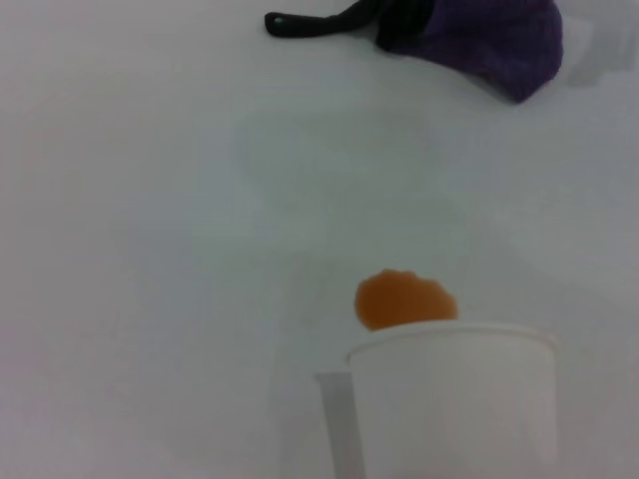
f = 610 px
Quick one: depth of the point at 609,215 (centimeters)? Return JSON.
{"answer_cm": 28.7}
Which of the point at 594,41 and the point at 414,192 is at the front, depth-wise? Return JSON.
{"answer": "point at 414,192"}
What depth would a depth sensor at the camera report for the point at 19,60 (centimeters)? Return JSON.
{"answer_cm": 35.7}
